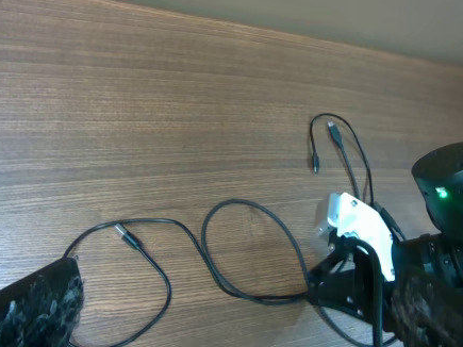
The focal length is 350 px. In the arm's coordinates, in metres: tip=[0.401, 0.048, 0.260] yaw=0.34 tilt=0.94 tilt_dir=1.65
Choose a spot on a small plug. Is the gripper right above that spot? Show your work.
Small plug: at (129, 238)
Spot straight below the gripper: (147, 304)
Offset right in the image ≈ -0.025 m
Offset up in the image ≈ 0.060 m
Image right, in the arm's axes = (cos(yaw), sin(yaw)) = (cos(0.34), sin(0.34)) = (0.943, 0.333)
Image up, in the arm's axes = (-sin(yaw), cos(yaw)) = (-0.333, 0.943)
Move = offset right * image right + offset up * image up = -0.025 * (0.943, 0.333) + 0.060 * (-0.333, 0.943) = (-0.044, 0.048) m
Target = tip + move = (0.401, 0.048) + (-0.044, 0.048) = (0.357, 0.096) m
Distance to move = sqrt((-0.044)^2 + 0.048^2) = 0.065 m
Lined up (within 0.02 m)? 0.065 >= 0.02, so no
